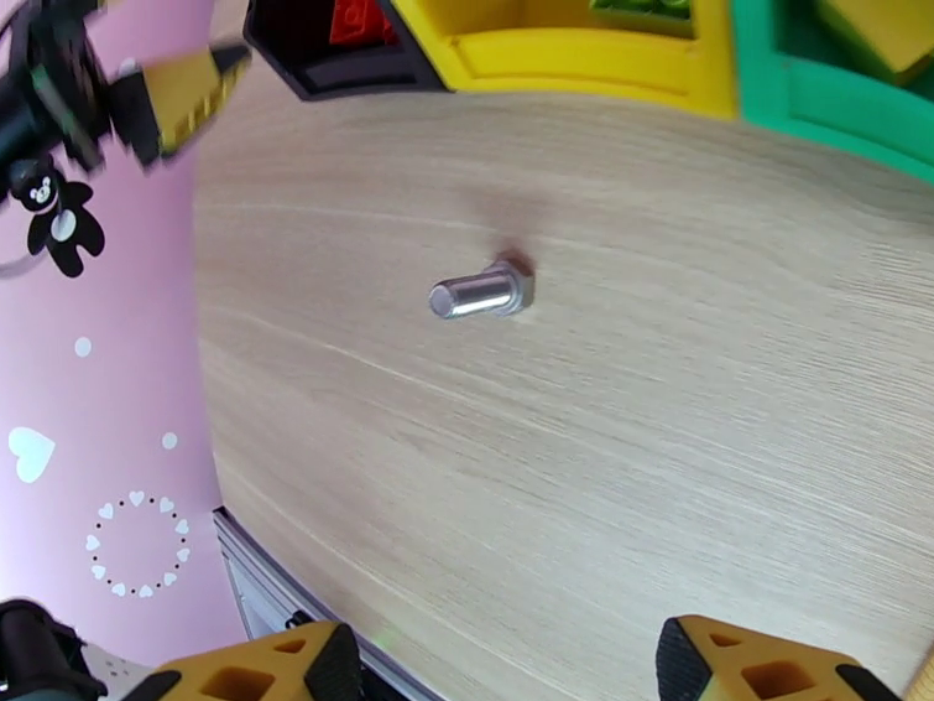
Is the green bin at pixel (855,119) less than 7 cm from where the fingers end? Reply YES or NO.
NO.
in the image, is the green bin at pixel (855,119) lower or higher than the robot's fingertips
Higher.
